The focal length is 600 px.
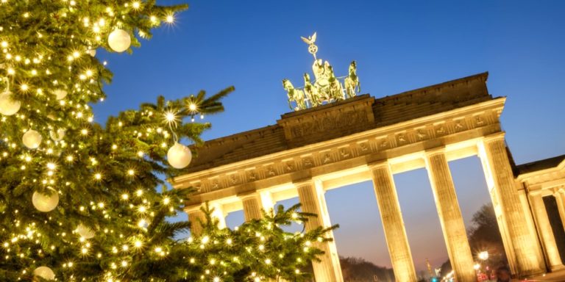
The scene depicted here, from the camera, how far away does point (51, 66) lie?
22.0 feet

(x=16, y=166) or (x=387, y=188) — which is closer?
(x=16, y=166)

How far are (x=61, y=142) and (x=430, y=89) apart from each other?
36.0 meters

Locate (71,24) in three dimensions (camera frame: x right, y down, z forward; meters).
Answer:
(-2.53, -1.40, 7.16)

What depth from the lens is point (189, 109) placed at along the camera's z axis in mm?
7379

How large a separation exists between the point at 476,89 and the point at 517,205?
8.18 metres

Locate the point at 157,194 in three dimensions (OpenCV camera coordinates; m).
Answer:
(-1.61, 0.70, 7.67)

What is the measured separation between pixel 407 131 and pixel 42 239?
35.4 meters

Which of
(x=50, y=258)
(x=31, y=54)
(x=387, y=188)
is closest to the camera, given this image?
(x=31, y=54)

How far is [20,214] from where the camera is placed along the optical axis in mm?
6469

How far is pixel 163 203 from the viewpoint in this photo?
25.0 ft

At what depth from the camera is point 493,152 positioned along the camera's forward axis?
39156 millimetres

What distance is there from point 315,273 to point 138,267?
3347cm

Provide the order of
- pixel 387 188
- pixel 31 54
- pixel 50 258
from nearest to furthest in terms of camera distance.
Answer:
pixel 31 54 < pixel 50 258 < pixel 387 188

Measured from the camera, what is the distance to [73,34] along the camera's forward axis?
281 inches

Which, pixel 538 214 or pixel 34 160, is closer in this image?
pixel 34 160

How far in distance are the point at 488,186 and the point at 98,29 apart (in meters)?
40.2

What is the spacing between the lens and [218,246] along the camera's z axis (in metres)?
8.06

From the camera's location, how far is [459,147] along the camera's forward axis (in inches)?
1651

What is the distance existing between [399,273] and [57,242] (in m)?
33.9

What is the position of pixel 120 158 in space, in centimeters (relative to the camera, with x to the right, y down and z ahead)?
(-197, 22, 724)

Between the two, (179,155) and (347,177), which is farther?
(347,177)

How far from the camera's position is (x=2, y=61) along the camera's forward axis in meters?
6.38
